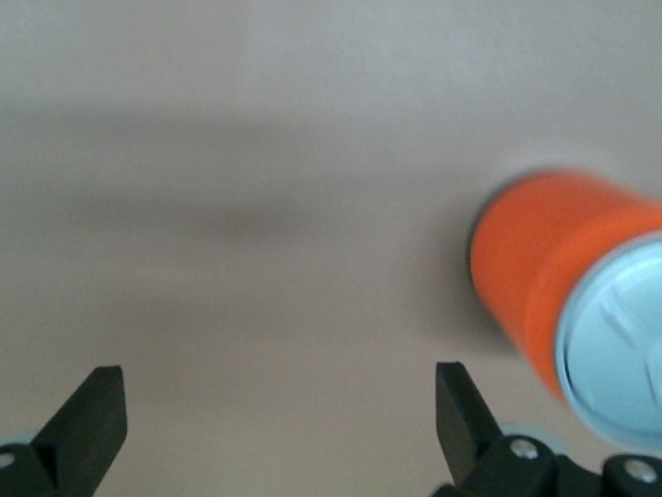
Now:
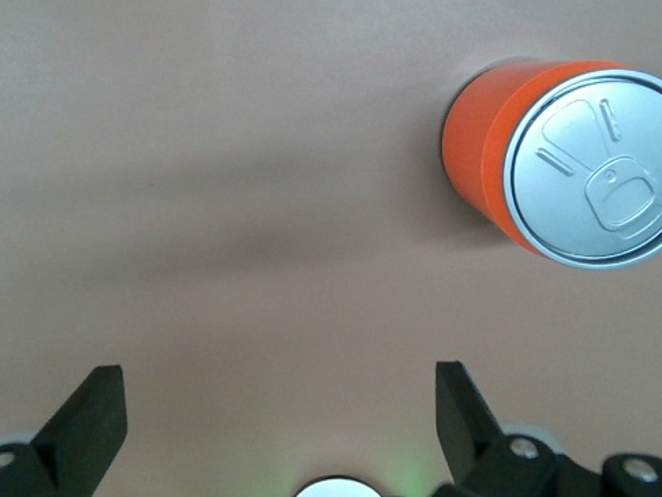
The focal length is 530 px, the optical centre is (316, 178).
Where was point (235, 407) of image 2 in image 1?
[188, 475]
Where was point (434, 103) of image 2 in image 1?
[472, 195]
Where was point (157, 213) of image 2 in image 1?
[143, 254]
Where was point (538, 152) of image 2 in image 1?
[602, 310]
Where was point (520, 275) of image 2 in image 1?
[525, 392]
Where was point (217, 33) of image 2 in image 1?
[249, 73]
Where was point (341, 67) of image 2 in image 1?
[379, 137]
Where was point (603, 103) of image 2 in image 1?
out of view
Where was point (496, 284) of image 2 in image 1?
[497, 397]
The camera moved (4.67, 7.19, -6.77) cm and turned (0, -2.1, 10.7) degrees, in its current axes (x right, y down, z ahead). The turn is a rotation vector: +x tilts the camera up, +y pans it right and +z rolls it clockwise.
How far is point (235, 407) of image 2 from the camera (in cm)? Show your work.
Same point in image 1: (188, 475)
Lens distortion: small
Corrected for the turn = (188, 475) rotated by (0, 2.1, -10.7) degrees = (265, 490)
Shift in y = 490 - 407 = 83 px
Pixels from centre = 490 - 178 = 312 px
Depth = (focal length · move down - pixels from centre · move ahead) / shift = (530 · 7.19 - 312 · (-6.77)) / 83 = (3810.7 - (-2112.24)) / 83 = 5922.94 / 83 = 71.4 cm
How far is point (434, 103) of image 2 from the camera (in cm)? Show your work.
Same point in image 1: (472, 195)
Lens distortion: small
Corrected for the turn = (472, 195) rotated by (0, 2.1, -10.7) degrees = (494, 164)
Shift in y = 164 - 103 = 61 px
Pixels from centre = 164 - 178 = -14 px
Depth = (focal length · move down - pixels from centre · move ahead) / shift = (530 · 7.19 - (-14) · (-6.77)) / 61 = (3810.7 - 94.78) / 61 = 3715.92 / 61 = 60.9 cm
